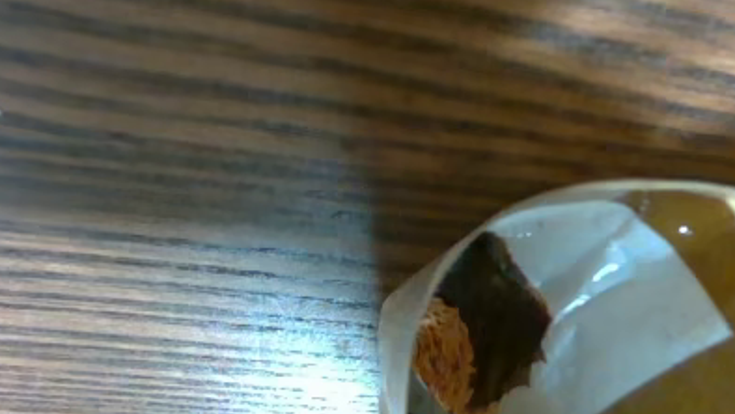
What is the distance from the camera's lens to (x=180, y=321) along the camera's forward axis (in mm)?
81

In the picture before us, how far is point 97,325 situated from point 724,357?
0.087m

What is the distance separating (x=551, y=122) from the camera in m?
0.060

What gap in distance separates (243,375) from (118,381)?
1.8cm

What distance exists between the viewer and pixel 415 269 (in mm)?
74

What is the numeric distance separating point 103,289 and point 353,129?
0.039 m

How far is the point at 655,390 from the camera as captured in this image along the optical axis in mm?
85

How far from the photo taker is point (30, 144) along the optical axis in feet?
0.210

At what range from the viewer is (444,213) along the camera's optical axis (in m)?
0.068

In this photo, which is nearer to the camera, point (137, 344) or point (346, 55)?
point (346, 55)

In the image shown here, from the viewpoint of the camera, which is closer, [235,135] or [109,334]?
[235,135]

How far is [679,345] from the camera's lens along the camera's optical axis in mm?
81

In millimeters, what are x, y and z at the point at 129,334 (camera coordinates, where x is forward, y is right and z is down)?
(83, -31, 17)

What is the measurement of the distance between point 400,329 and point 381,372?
0.036 ft

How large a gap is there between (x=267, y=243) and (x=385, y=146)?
0.063 ft

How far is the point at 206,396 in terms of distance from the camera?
9.2 cm

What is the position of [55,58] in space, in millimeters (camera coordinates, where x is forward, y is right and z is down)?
(58, -28, -13)

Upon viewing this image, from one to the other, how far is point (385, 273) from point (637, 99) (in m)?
0.035

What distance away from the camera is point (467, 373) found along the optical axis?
0.084 meters

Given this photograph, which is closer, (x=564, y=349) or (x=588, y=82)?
(x=588, y=82)

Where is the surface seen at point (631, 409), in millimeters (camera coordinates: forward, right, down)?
(86, 40, 30)
